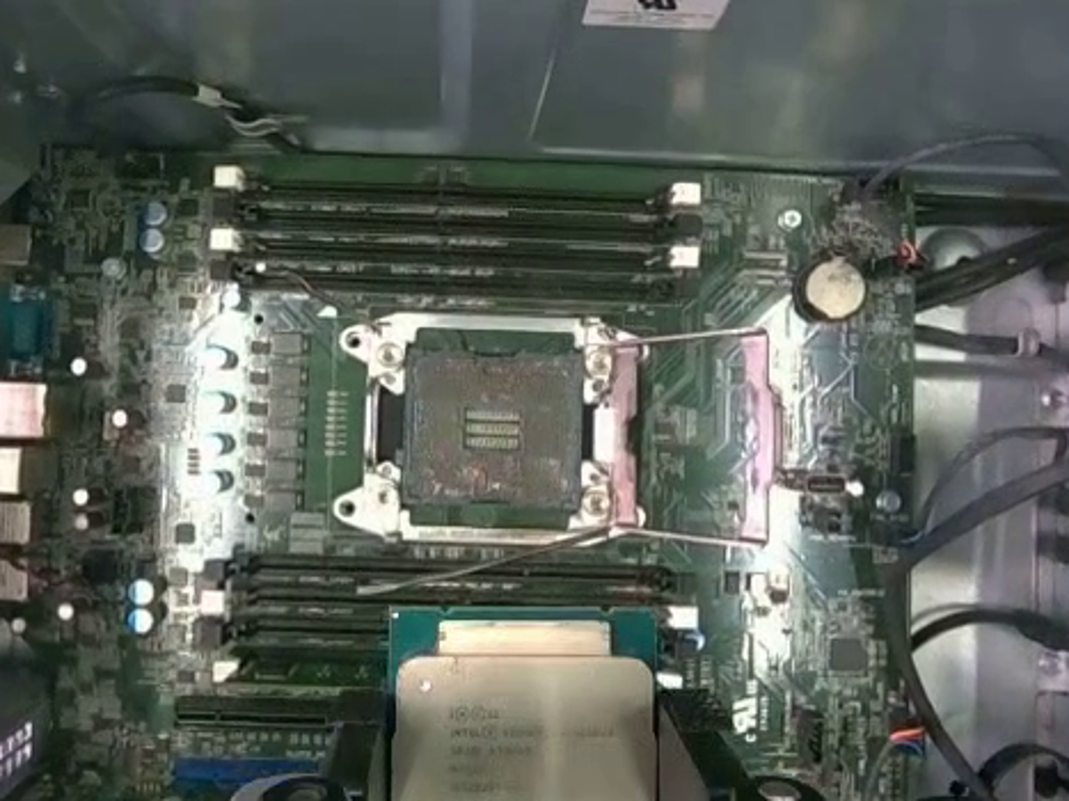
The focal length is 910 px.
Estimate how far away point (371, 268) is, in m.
0.307
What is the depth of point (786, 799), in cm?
11.0
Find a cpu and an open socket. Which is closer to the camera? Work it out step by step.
Cpu: at (520, 767), depth ≈ 14.4 cm
Open socket: at (486, 429), depth ≈ 30.2 cm
Compare the depths: 14.4 < 30.2
Answer: cpu
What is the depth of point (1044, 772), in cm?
31.7
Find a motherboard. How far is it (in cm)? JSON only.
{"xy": [838, 667], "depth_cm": 30.4}
